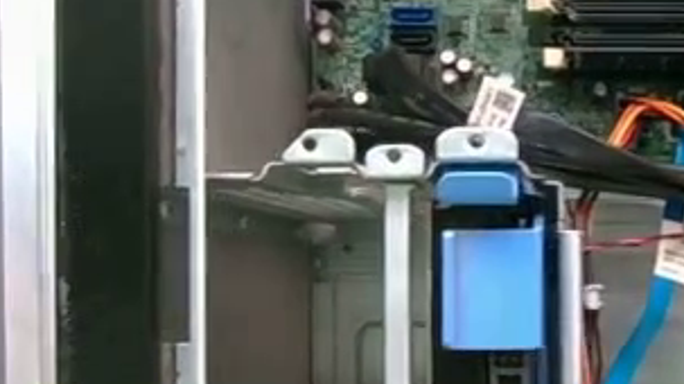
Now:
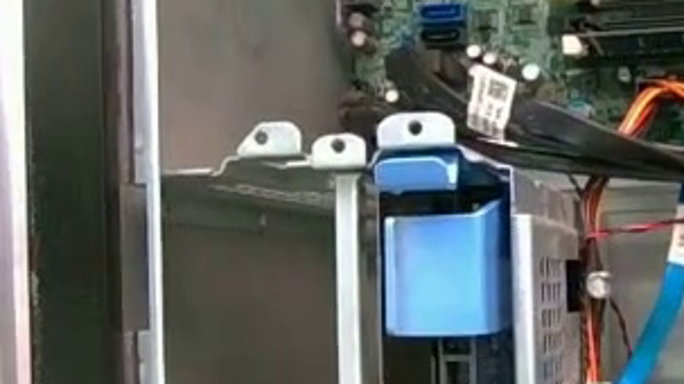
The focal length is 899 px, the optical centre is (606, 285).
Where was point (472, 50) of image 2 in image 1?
[446, 56]
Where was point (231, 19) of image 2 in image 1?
[220, 11]
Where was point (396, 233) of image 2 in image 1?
[454, 246]
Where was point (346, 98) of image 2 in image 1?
[316, 97]
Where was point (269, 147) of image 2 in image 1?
[318, 154]
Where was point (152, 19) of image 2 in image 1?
[199, 14]
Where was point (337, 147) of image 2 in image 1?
[392, 157]
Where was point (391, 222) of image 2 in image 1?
[450, 235]
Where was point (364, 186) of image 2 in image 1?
[416, 197]
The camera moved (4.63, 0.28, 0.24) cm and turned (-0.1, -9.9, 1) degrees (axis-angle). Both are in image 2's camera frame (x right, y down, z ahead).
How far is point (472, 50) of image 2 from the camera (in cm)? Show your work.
In image 1: (446, 56)
Lens distortion: small
With the camera's turn undone = (446, 56) rotated by (0.1, 9.9, -1) degrees = (599, 59)
Disparity in x = 599 - 472 = 127 px
Pixels from centre = 599 - 606 = -7 px
Depth = (focal length * move right - pixels from centre * move ahead) / disparity = (899 * 4.63 - (-7) * 0.24) / 127 = (4162.37 - (-1.68)) / 127 = 4164.05 / 127 = 32.8 cm
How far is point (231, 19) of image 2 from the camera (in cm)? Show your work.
In image 1: (220, 11)
Lens distortion: small
With the camera's turn undone = (220, 11) rotated by (0.1, 9.9, -1) degrees = (388, 30)
Disparity in x = 388 - 231 = 157 px
Pixels from centre = 388 - 606 = -218 px
Depth = (focal length * move right - pixels from centre * move ahead) / disparity = (899 * 4.63 - (-218) * 0.24) / 157 = (4162.37 - (-52.32)) / 157 = 4214.69 / 157 = 26.8 cm
